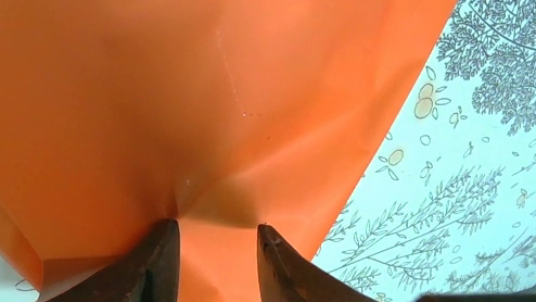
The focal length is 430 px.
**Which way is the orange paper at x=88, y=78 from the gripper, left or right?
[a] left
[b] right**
a

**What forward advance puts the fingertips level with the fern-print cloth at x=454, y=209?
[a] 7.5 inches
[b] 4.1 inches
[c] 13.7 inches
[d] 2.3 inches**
d

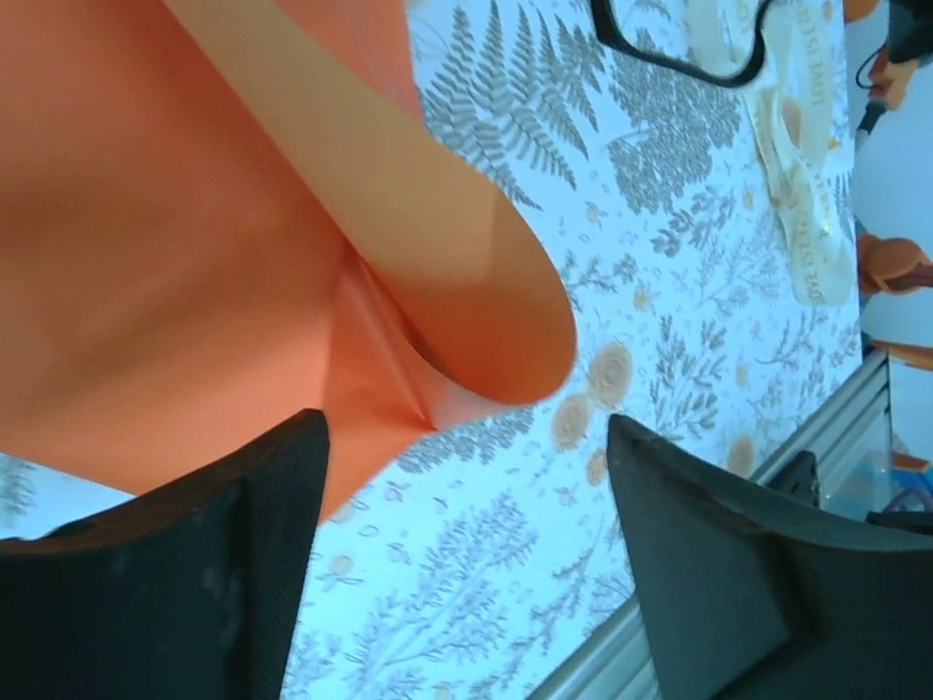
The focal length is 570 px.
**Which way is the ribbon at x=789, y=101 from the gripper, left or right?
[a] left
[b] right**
b

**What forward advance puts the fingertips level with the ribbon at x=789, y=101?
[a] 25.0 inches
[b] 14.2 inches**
b

